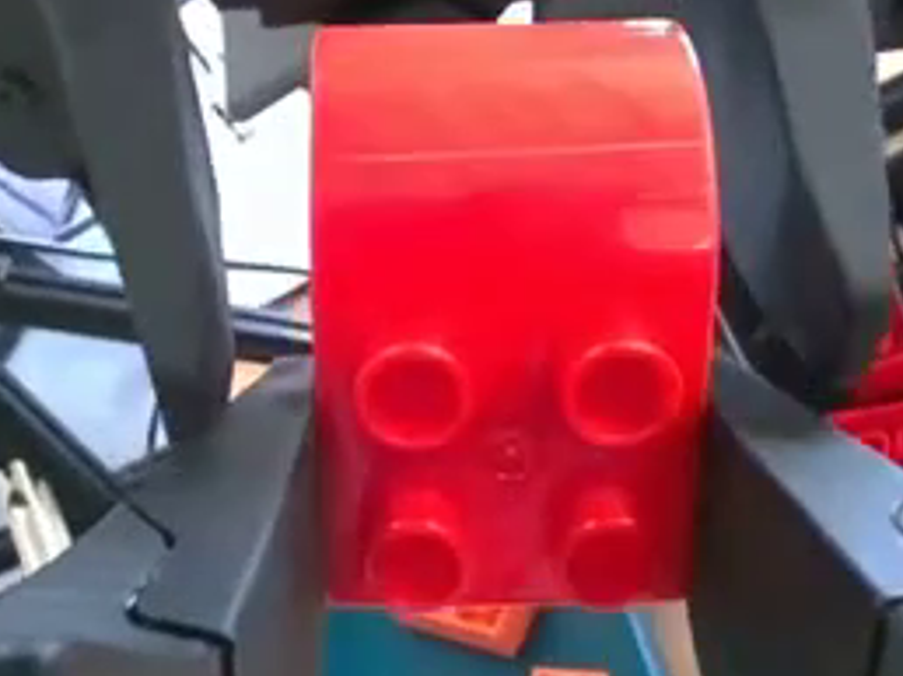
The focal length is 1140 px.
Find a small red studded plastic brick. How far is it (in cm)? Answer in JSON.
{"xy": [516, 225], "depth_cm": 8.7}
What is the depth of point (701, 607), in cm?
7.9
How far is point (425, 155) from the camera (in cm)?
8.7
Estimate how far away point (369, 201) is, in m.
0.087
